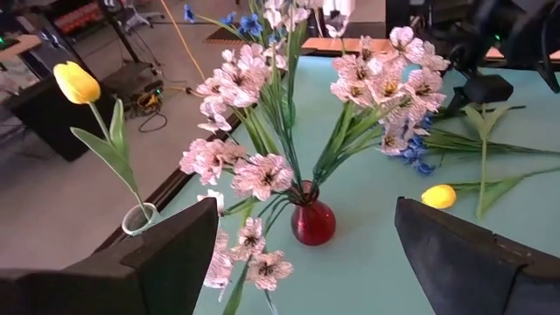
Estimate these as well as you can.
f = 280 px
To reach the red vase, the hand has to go right.
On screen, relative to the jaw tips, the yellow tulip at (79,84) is higher.
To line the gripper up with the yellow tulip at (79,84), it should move 0.23 meters to the left and 0.03 meters up.
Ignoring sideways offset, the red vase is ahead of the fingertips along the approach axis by 0.26 meters.
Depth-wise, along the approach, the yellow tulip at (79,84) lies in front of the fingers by 0.22 meters.
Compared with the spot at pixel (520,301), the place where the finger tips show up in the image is higher.
